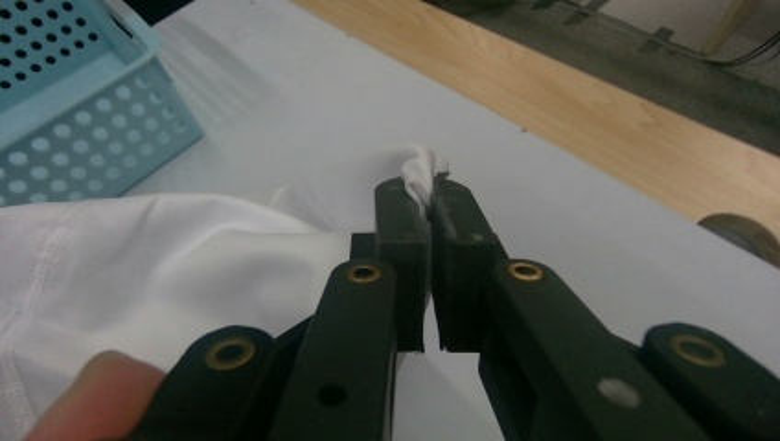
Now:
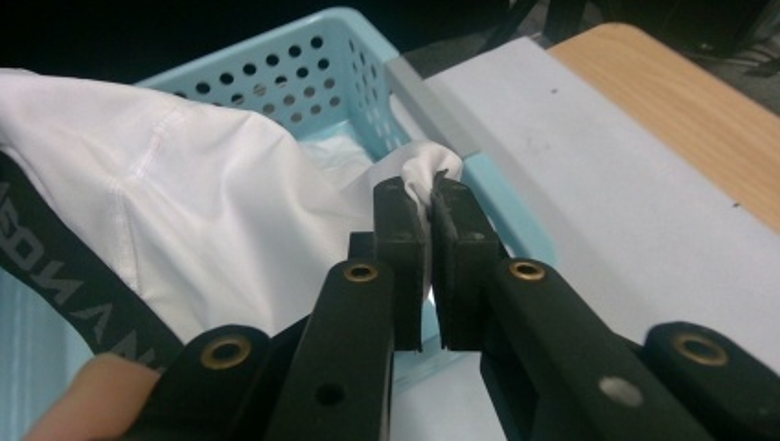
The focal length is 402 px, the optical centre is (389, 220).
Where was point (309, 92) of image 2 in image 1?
[66, 31]
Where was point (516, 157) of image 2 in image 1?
[224, 44]
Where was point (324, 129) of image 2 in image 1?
[95, 61]
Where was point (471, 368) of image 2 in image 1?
[188, 154]
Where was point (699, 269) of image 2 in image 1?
[322, 71]
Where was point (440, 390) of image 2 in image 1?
[169, 169]
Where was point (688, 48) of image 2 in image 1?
out of view
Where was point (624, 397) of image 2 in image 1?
on the gripper
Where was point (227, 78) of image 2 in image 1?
out of view
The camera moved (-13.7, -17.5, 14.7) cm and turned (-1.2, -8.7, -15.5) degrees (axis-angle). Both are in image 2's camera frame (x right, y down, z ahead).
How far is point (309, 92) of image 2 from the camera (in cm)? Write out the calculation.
Match in image 1: (66, 31)
Lens distortion: small
With the camera's turn undone = (66, 31) rotated by (1.2, 8.7, 15.5) degrees = (208, -27)
Parallax in y = -27 - 92 = -119 px
Pixels from centre = -27 - 220 = -247 px
Depth = (focal length × move down - pixels from centre × move ahead) / parallax = (402 × (-17.5) - (-247) × 14.7) / (-119) = (-7035 - (-3630.9)) / (-119) = -3404.1 / (-119) = 28.6 cm
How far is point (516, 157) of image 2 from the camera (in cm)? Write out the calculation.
Match in image 1: (224, 44)
Lens distortion: small
With the camera's turn undone = (224, 44) rotated by (1.2, 8.7, 15.5) degrees = (341, 12)
Parallax in x = 341 - 516 = -175 px
Pixels from centre = 341 - 389 = -48 px
Depth = (focal length × move right - pixels from centre × move ahead) / parallax = (402 × (-13.7) - (-48) × 14.7) / (-175) = (-5507.4 - (-705.6)) / (-175) = -4801.8 / (-175) = 27.4 cm
